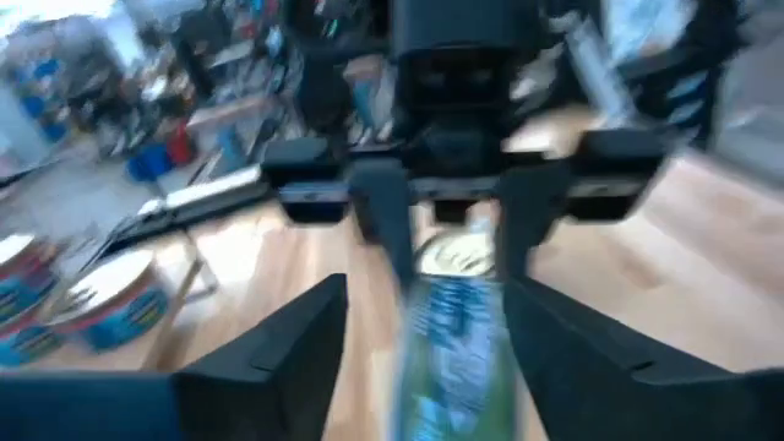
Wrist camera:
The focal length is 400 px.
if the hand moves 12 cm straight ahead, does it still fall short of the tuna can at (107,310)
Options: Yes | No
Yes
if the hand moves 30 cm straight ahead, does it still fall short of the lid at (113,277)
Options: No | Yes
No
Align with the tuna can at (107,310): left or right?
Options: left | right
left
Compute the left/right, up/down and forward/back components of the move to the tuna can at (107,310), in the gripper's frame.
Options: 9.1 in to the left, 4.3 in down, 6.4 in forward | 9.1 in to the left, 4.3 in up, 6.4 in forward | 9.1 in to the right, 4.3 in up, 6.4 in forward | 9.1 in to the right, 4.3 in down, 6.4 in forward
9.1 in to the left, 4.3 in down, 6.4 in forward
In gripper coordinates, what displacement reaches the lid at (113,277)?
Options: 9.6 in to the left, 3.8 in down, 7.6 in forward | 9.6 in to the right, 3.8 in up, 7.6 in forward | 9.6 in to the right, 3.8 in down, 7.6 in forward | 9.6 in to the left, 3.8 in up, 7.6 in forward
9.6 in to the left, 3.8 in down, 7.6 in forward
